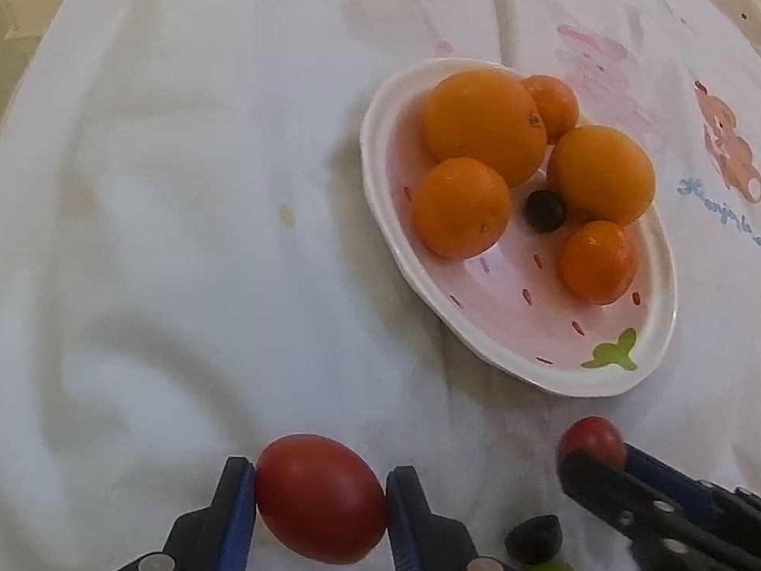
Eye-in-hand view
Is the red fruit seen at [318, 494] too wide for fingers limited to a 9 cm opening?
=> nope
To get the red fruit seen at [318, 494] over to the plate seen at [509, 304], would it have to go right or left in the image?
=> right
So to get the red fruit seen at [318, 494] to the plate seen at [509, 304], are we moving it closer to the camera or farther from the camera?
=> farther
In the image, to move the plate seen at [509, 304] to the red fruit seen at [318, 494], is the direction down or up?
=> down
